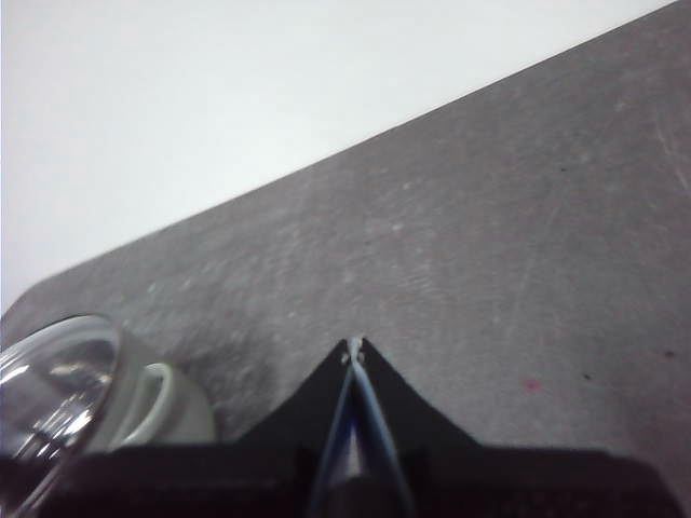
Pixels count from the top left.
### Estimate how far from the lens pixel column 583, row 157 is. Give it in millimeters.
The distance between the lens and pixel column 583, row 157 is 501 millimeters.

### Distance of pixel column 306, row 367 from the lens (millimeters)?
Pixel column 306, row 367 appears at a camera distance of 461 millimeters.

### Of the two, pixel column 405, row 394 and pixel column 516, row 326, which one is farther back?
Of the pair pixel column 405, row 394 and pixel column 516, row 326, the one farther out is pixel column 516, row 326.

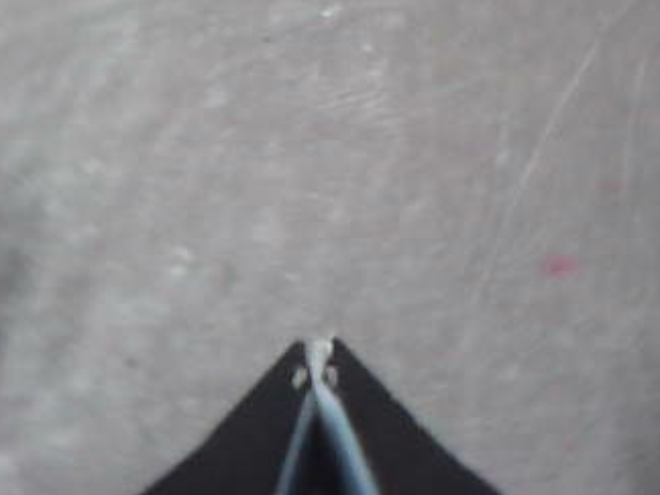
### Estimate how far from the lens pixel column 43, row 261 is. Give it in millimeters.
The distance between the lens and pixel column 43, row 261 is 422 millimeters.

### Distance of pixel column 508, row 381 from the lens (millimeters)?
Pixel column 508, row 381 appears at a camera distance of 270 millimeters.

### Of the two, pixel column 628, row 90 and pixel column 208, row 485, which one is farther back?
Of the pair pixel column 628, row 90 and pixel column 208, row 485, the one farther out is pixel column 628, row 90.

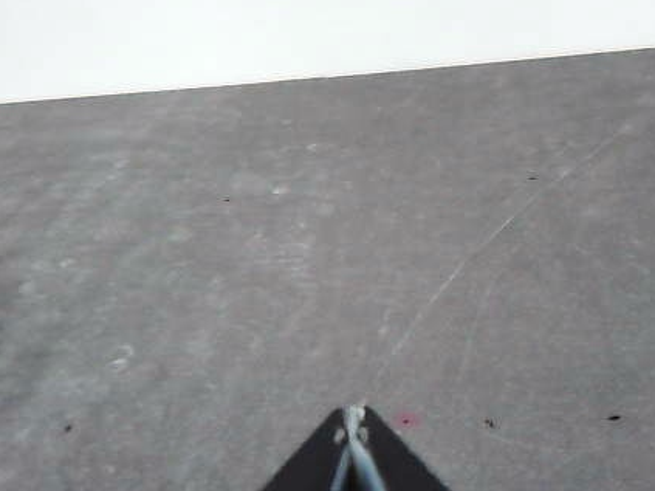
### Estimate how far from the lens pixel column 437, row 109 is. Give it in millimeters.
The distance between the lens and pixel column 437, row 109 is 641 millimeters.

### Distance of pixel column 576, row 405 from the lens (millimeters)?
Pixel column 576, row 405 appears at a camera distance of 300 millimeters.

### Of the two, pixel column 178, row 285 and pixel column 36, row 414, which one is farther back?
Of the pair pixel column 178, row 285 and pixel column 36, row 414, the one farther out is pixel column 178, row 285.

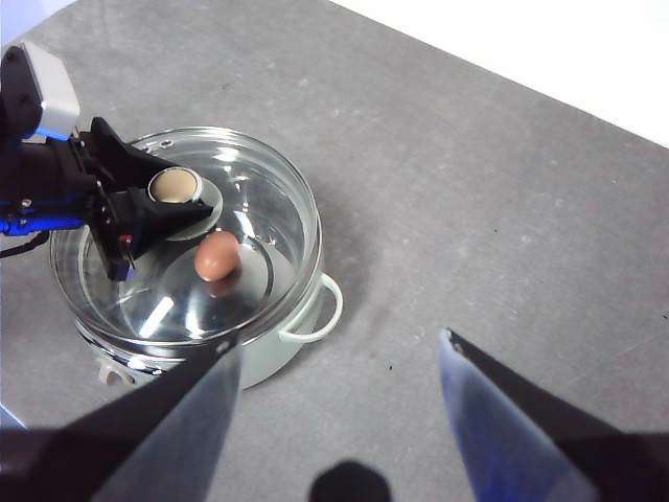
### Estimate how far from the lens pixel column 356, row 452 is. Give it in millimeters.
The distance between the lens and pixel column 356, row 452 is 480 millimeters.

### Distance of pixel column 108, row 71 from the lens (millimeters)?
Pixel column 108, row 71 appears at a camera distance of 726 millimeters.

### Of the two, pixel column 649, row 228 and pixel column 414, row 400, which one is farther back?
Of the pair pixel column 649, row 228 and pixel column 414, row 400, the one farther out is pixel column 649, row 228.

